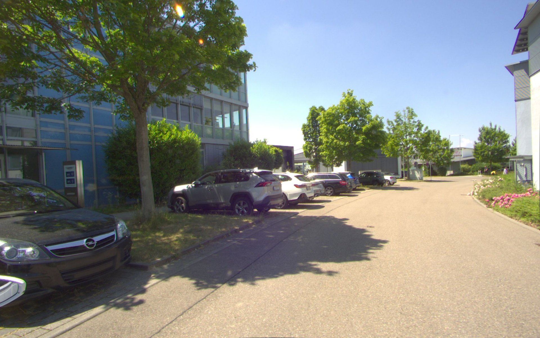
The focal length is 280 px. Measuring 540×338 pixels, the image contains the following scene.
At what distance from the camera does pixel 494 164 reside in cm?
5948

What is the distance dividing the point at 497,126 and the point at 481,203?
174ft

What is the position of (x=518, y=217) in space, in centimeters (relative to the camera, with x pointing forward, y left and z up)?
(904, -813, -134)

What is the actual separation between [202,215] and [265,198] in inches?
110

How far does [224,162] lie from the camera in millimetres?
19698

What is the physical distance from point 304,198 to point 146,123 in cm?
650

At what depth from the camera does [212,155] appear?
73.3 feet

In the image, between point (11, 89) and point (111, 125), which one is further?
point (111, 125)

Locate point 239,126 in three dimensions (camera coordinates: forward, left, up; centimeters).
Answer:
(2758, 309, 454)

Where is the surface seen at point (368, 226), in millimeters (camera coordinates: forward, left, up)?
(7936, -2834, -1446)

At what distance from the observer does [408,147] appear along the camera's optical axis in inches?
1512

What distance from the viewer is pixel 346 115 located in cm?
2715

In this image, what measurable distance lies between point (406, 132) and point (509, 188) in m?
25.3

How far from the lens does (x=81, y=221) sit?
368cm

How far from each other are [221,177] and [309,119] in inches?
863

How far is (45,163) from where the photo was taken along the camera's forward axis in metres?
11.0

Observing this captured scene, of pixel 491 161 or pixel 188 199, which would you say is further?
pixel 491 161

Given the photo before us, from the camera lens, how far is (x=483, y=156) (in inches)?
2064

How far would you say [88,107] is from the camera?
14237mm

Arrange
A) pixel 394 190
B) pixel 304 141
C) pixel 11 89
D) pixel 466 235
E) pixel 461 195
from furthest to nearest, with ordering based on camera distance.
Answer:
pixel 304 141, pixel 394 190, pixel 461 195, pixel 466 235, pixel 11 89

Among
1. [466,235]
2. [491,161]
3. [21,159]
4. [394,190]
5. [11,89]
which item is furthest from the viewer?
[491,161]

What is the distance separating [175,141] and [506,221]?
44.8ft

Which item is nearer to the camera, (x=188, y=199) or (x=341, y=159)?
(x=188, y=199)
